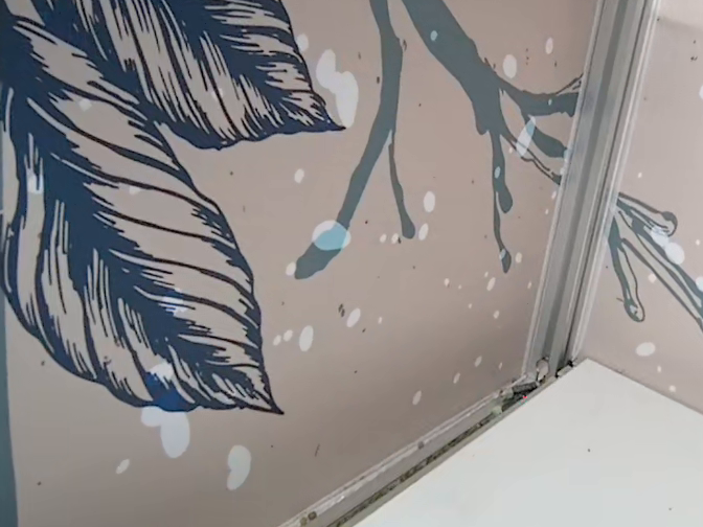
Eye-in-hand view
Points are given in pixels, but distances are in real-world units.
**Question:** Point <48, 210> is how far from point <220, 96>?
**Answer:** That's roughly 3.3 inches.

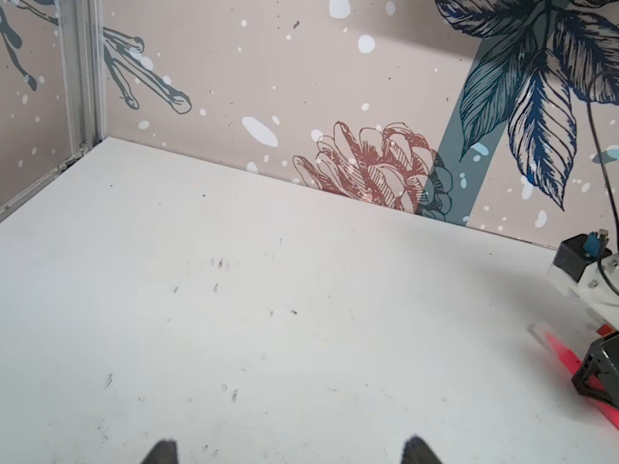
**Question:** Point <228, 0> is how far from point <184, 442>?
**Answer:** That's roughly 20.1 inches.

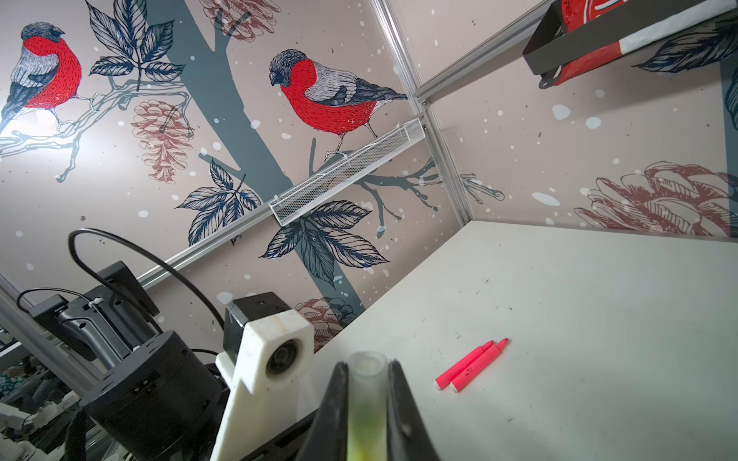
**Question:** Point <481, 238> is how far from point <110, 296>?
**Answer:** That's roughly 30.3 inches.

